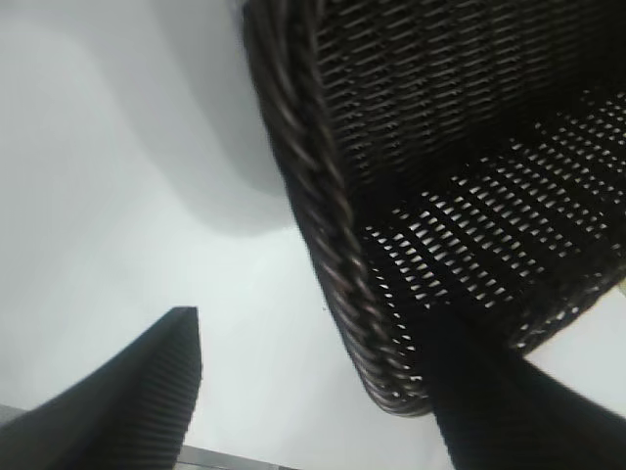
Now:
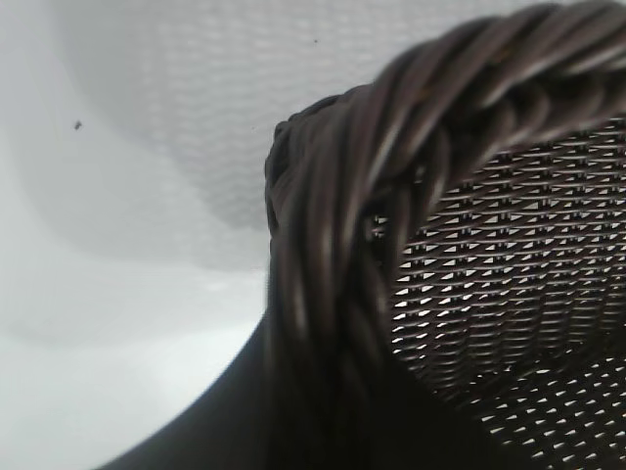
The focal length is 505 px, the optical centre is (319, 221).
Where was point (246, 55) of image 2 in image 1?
out of view
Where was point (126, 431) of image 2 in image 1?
[93, 223]
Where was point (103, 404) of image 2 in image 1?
[73, 182]
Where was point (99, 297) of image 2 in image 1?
[99, 39]
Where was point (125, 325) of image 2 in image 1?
[122, 88]
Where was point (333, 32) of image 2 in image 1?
out of view
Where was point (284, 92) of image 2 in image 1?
out of view
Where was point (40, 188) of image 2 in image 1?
out of view
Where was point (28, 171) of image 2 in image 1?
out of view
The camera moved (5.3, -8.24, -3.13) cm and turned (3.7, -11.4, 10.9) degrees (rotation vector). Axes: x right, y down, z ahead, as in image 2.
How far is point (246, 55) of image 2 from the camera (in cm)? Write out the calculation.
In image 1: out of view, so can't triangulate
Estimated depth ≈ 24.2 cm
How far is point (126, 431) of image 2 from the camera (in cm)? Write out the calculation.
In image 1: (93, 223)
Lens distortion: small
Corrected for the turn = (93, 223) rotated by (-3.7, 11.4, -10.9) degrees = (211, 285)
Parallax in y = 285 − 431 = -146 px
Pixels from centre = 285 − 221 = 64 px
Depth = (focal length × move down − pixels from centre × move ahead) / parallax = (505 × (-8.24) − 64 × (-3.13)) / (-146) = (-4161.2 − (-200.32)) / (-146) = -3960.88 / (-146) = 27.1 cm
